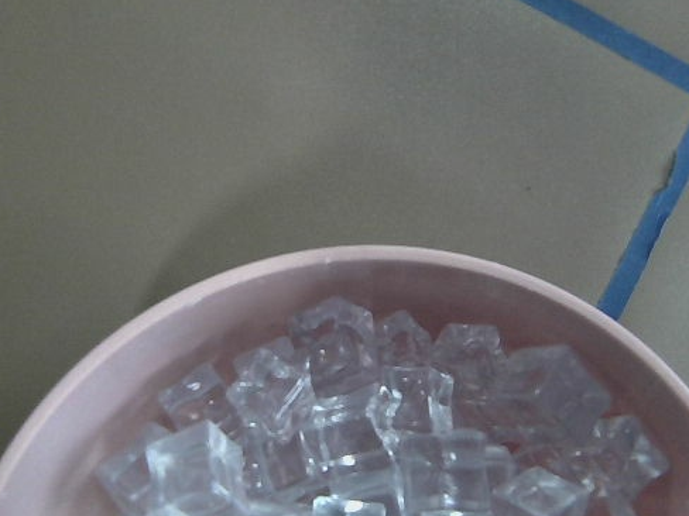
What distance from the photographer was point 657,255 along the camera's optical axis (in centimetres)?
26.1

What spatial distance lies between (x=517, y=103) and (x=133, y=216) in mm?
155

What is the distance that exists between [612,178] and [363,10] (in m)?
0.118

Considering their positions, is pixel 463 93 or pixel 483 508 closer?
pixel 483 508

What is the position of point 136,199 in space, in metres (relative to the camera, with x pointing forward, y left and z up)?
(0.249, 0.079, 0.022)

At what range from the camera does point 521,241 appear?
258mm

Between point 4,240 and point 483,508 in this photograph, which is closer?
point 483,508

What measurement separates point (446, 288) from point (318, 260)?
0.042m

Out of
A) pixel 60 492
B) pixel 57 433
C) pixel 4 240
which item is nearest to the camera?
pixel 57 433

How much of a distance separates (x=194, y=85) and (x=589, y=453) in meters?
0.189

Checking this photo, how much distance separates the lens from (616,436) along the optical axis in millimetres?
185

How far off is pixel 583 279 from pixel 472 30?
0.108 m

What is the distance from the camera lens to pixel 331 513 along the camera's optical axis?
0.613 feet

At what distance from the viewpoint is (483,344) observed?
0.652 feet

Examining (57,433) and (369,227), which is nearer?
(57,433)

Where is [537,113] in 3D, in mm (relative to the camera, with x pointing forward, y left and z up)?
(259, -76, 57)

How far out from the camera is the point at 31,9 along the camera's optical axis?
0.249 metres

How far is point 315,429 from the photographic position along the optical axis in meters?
0.194

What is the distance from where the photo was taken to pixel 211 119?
0.826 ft

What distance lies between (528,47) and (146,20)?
5.84 inches

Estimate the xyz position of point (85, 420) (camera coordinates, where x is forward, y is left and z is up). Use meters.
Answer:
(0.174, 0.070, -0.044)

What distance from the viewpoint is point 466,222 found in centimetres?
25.6

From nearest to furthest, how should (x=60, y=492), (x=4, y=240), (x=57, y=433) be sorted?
(x=57, y=433) → (x=60, y=492) → (x=4, y=240)
